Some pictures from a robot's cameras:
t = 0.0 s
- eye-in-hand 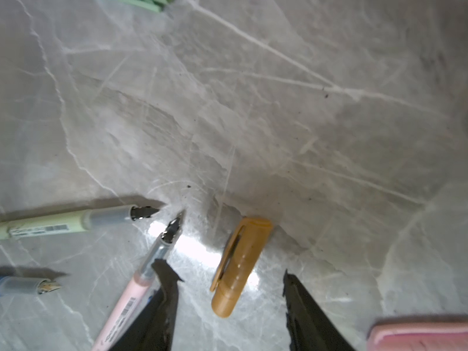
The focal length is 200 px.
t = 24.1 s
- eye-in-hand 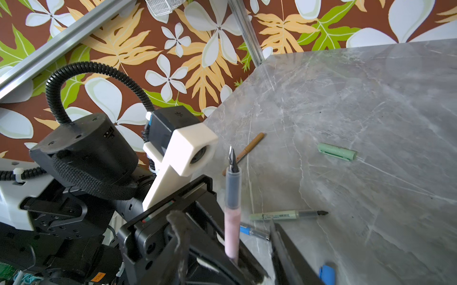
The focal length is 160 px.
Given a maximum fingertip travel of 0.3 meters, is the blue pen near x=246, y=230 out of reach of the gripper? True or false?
False

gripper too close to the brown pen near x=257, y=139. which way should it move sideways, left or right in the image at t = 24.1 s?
Left

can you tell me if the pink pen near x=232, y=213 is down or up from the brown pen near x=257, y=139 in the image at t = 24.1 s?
Down

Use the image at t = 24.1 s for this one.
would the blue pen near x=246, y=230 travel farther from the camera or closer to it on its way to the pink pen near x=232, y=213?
Closer

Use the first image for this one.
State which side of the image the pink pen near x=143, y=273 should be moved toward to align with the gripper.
Right

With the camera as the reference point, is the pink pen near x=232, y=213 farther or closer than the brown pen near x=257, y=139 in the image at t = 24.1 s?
Closer

